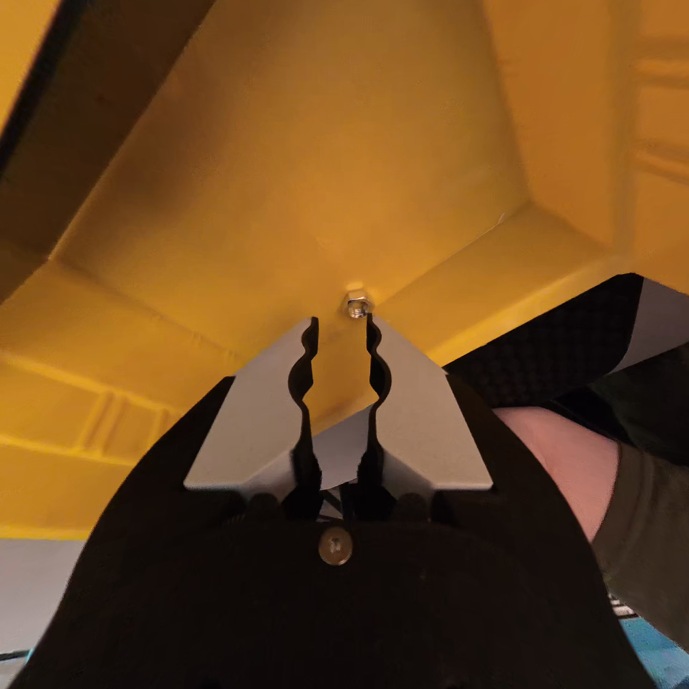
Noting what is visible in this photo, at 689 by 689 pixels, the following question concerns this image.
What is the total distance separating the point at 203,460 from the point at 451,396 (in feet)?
0.225

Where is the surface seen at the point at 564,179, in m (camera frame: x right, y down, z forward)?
(0.085, -0.064, 0.112)

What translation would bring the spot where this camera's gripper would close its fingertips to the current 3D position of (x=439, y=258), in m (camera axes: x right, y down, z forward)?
(0.052, -0.032, 0.005)

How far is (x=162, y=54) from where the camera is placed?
0.253ft

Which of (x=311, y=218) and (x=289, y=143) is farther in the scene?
(x=311, y=218)

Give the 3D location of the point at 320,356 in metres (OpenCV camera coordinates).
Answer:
(-0.016, 0.008, 0.191)

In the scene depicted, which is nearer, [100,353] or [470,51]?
[470,51]

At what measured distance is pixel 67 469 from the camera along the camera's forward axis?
0.332 ft

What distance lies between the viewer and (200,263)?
140 millimetres

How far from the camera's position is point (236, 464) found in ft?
0.223

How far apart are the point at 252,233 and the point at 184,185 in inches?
1.20

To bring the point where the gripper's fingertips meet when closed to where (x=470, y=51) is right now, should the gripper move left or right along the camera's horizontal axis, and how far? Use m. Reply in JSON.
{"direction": "right", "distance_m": 0.044}

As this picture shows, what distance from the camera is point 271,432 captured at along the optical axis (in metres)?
0.076

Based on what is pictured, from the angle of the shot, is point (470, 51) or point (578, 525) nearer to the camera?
point (578, 525)

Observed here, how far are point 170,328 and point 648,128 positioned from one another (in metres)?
0.199

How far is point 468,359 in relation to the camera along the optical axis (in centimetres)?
20.2

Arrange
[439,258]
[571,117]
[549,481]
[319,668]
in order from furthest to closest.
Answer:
[439,258]
[571,117]
[549,481]
[319,668]

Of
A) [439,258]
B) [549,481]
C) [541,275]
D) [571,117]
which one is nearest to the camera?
[549,481]

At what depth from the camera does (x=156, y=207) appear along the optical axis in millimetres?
119

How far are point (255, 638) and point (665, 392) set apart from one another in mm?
404

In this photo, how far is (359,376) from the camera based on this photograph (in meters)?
0.164

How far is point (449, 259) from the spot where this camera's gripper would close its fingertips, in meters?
0.066

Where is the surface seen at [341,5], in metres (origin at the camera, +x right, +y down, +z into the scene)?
(-0.001, -0.103, 0.087)

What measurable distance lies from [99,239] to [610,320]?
296 millimetres

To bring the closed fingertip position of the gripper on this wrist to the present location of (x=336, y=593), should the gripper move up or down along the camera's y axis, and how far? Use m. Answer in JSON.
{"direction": "down", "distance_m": 0.053}

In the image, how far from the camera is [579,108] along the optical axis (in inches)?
3.44

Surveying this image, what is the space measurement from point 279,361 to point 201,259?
0.248 ft
